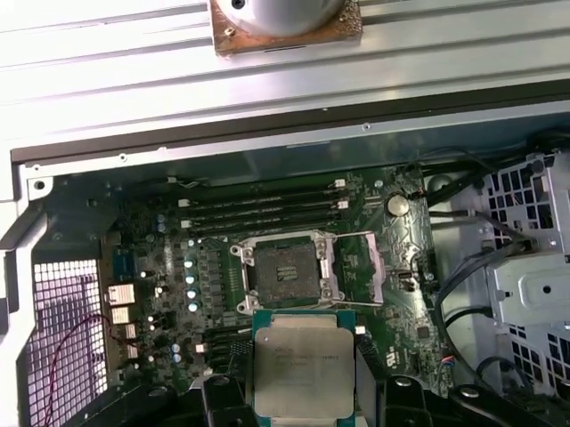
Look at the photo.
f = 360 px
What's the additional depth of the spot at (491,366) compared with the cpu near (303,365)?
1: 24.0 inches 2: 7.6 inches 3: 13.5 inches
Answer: 2: 7.6 inches
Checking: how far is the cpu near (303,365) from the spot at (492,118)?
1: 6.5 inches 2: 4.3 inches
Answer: 1: 6.5 inches
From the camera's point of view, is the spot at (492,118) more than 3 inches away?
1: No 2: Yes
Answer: 2: Yes
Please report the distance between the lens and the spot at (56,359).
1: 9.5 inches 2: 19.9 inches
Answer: 1: 9.5 inches
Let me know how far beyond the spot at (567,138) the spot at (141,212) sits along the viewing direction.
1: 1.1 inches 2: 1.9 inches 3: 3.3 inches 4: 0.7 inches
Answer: 3: 3.3 inches
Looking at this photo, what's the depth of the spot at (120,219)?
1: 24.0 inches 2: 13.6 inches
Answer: 2: 13.6 inches
